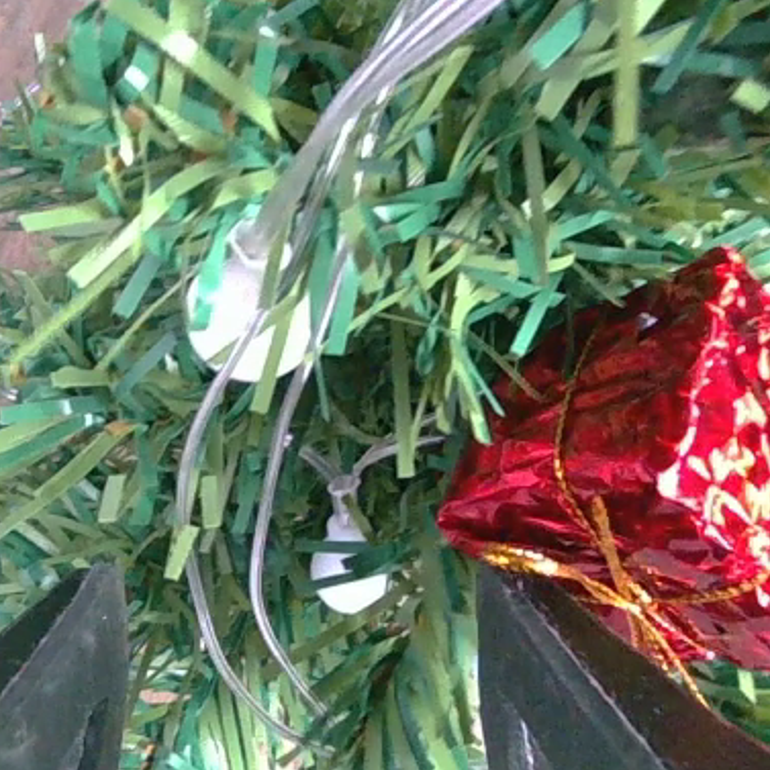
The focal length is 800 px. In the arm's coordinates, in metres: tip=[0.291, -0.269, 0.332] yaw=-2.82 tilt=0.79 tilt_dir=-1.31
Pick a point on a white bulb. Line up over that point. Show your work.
White bulb: at (354, 597)
Going straight down, the gripper lands at: (293, 612)
Error right in the picture ≈ 0.009 m
Error up in the picture ≈ 0.001 m
Picture right, in the arm's axes = (cos(yaw), sin(yaw)) = (cos(-2.82), sin(-2.82)) = (-0.949, -0.316)
Picture up, in the arm's axes = (-sin(yaw), cos(yaw)) = (0.316, -0.949)
Move = error right · picture right + error up · picture up = 0.009 · (-0.949, -0.316) + 0.001 · (0.316, -0.949) = (-0.008, -0.004) m
New position = tip + move = (0.291, -0.269) + (-0.008, -0.004) = (0.283, -0.273) m
Length of the move = √((-0.008)² + (-0.004)²) = 0.009 m
Lined up already (within 0.02 m)? 0.009 < 0.02, so yes
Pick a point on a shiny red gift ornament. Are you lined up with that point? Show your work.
Shiny red gift ornament: at (693, 466)
Going straight down, the gripper lands at: (293, 612)
Error right in the picture ≈ 0.035 m
Error up in the picture ≈ 0.011 m
Picture right, in the arm's axes = (cos(yaw), sin(yaw)) = (cos(-2.82), sin(-2.82)) = (-0.949, -0.316)
Picture up, in the arm's axes = (-sin(yaw), cos(yaw)) = (0.316, -0.949)
Move = error right · picture right + error up · picture up = 0.035 · (-0.949, -0.316) + 0.011 · (0.316, -0.949) = (-0.030, -0.021) m
New position = tip + move = (0.291, -0.269) + (-0.030, -0.021) = (0.261, -0.290) m
Length of the move = √((-0.030)² + (-0.021)²) = 0.037 m
Lined up (within 0.02 m)? 0.037 ≥ 0.02, so no
